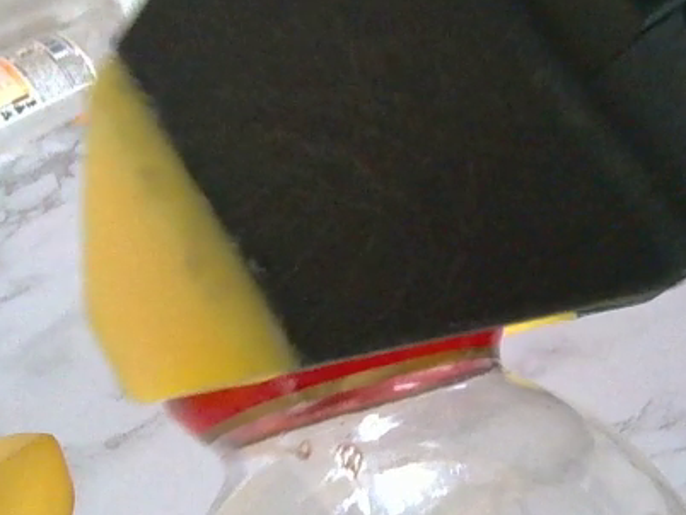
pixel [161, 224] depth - 7 centimetres
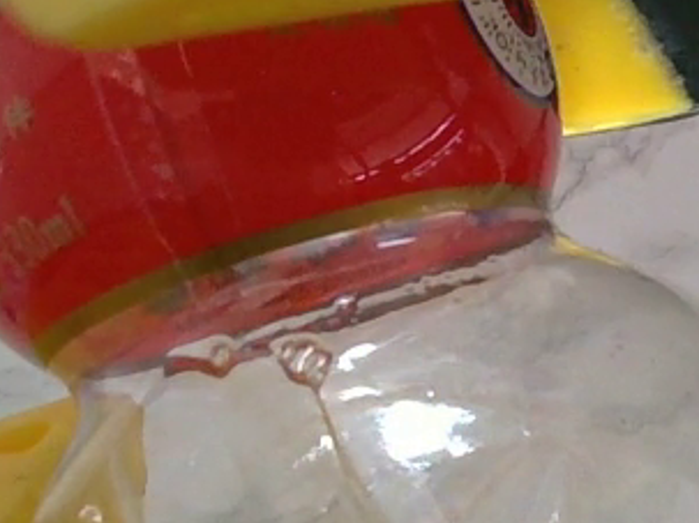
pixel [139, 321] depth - 8 centimetres
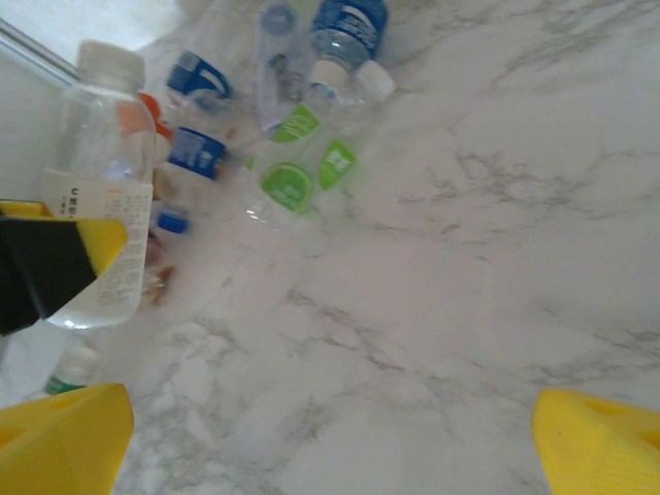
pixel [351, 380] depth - 30 centimetres
